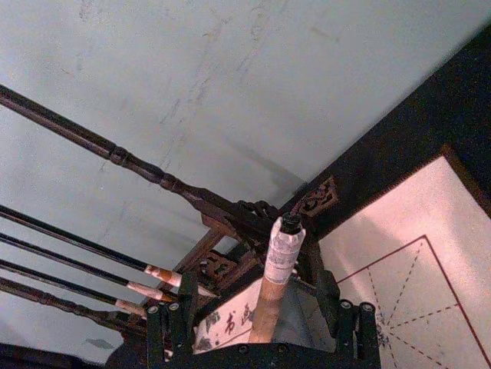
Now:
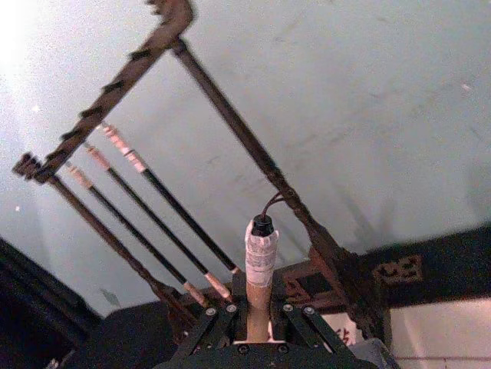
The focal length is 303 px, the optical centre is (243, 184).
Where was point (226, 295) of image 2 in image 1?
[159, 296]
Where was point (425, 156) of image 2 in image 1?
[289, 76]
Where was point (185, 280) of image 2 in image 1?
[115, 299]
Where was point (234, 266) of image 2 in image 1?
[145, 265]
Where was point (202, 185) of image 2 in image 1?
[110, 197]
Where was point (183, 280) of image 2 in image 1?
[113, 300]
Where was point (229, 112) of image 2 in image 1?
[29, 108]
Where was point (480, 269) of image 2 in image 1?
[381, 165]
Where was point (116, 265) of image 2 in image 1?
hidden
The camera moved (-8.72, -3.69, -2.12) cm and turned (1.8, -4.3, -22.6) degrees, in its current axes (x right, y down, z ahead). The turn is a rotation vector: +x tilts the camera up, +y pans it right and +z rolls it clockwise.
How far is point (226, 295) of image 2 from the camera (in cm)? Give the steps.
Match in image 1: (159, 296)
Lens distortion: small
Corrected for the turn = (159, 296) rotated by (-1.8, 4.3, 22.6) degrees = (144, 268)
Shift in x = 144 - 226 = -82 px
Pixels from centre = 144 - 243 = -99 px
Depth = (focal length * move right - pixels from centre * move ahead) / shift = (303 * (-8.72) - (-99) * (-2.12)) / (-82) = (-2642.16 - 209.88) / (-82) = -2852.04 / (-82) = 34.8 cm
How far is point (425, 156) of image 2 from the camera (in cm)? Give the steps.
Match in image 1: (289, 76)
Lens distortion: small
Corrected for the turn = (289, 76) rotated by (-1.8, 4.3, 22.6) degrees = (348, 115)
Shift in x = 348 - 425 = -77 px
Pixels from centre = 348 - 243 = 105 px
Depth = (focal length * move right - pixels from centre * move ahead) / shift = (303 * (-8.72) - 105 * (-2.12)) / (-77) = (-2642.16 - (-222.6)) / (-77) = -2419.56 / (-77) = 31.4 cm
